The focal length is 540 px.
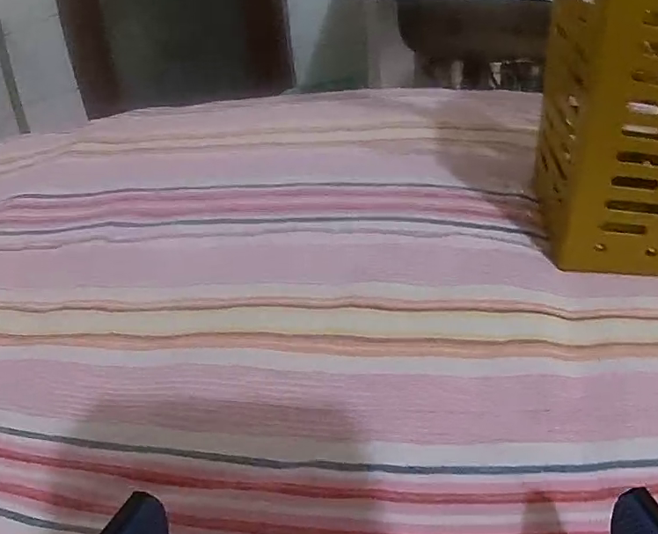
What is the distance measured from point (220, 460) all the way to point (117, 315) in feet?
0.274

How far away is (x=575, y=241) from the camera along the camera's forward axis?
0.646 feet

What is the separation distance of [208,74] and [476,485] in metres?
1.540

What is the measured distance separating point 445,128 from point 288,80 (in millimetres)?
1276

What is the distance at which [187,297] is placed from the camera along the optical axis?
0.682 ft

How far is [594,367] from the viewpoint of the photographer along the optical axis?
162 mm

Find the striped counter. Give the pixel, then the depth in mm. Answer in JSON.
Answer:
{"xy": [298, 348], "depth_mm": 182}

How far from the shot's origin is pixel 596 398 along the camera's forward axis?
0.501 feet

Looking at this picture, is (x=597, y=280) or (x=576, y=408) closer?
(x=576, y=408)

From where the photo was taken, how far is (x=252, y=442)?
0.507ft

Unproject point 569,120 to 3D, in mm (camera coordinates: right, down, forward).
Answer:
(90, -59, 189)

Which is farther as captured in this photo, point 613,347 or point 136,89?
point 136,89

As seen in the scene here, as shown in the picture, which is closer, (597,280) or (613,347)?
(613,347)

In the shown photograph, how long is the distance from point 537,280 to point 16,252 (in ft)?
0.817

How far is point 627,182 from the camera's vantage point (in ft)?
0.586

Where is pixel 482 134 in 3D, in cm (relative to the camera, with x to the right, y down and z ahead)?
(8.5, -7.7, 29.5)

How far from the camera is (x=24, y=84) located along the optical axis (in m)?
1.464

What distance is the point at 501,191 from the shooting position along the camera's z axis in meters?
0.248
